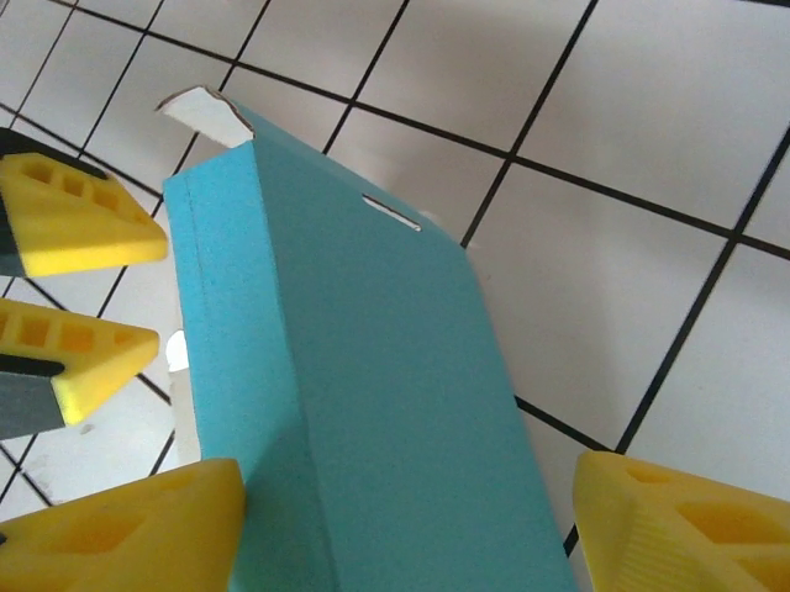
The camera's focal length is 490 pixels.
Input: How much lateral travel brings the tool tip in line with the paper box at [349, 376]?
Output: 1.2 cm left
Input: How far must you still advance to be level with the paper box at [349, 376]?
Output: 2.1 cm
